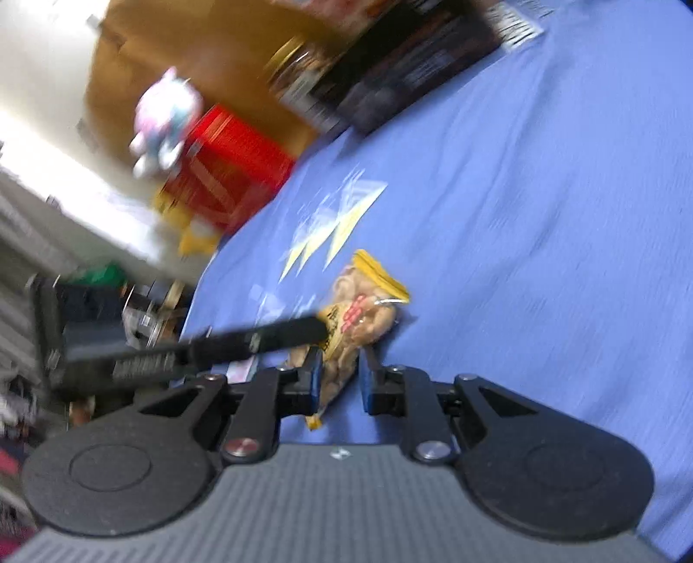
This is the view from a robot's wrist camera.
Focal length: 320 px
**Question:** More than 100 cm between the camera and the red box seen at column 229, row 169?
**Answer:** No

**Question:** Which is closer: the spot at pixel column 502, row 184, the plush toy seen at column 164, row 121?
**Answer:** The spot at pixel column 502, row 184 is nearer.

**Question:** What's the distance to the spot at pixel column 237, row 167 from the camera position? Answer in cm.
**Answer:** It's 51.6 cm away.

